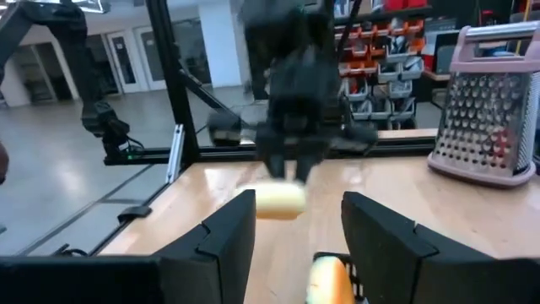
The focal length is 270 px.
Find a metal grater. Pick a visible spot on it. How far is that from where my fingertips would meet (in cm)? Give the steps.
Where the fingertips would meet: at (297, 199), depth: about 10.9 cm
Metal grater: at (484, 143), depth: about 45.2 cm
Forward = object depth - fingertip depth = 45.2 - 10.9 = 34.3 cm
Right of the fingertips: about 34.8 cm
Down from the fingertips: about -3.6 cm
Total distance = sqrt(forward^2 + right^2 + down^2) = sqrt(34.3^2 + 34.8^2 + (-3.6)^2) = 49.0 cm
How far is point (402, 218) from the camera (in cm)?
7.8
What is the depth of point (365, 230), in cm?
8.3
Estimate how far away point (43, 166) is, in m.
3.29
